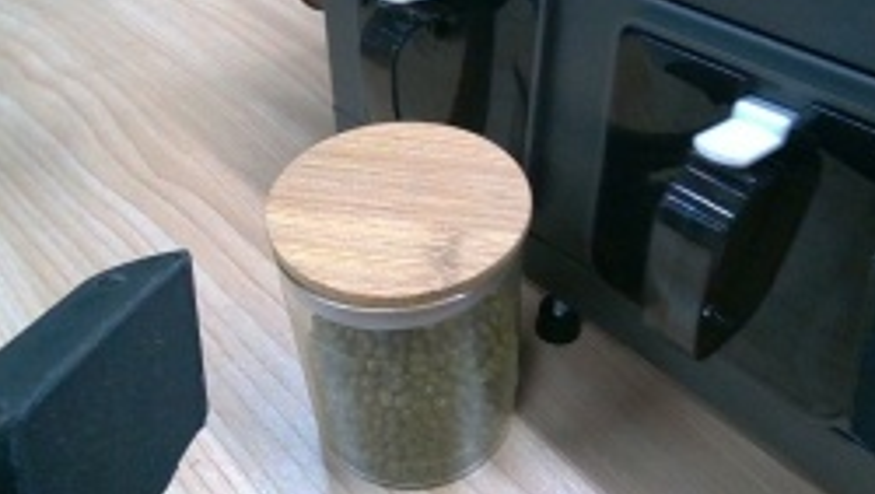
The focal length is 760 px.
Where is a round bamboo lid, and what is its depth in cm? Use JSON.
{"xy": [400, 204], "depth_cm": 19.1}
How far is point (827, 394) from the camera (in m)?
0.183
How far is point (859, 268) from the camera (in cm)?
16.3
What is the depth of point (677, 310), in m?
0.175
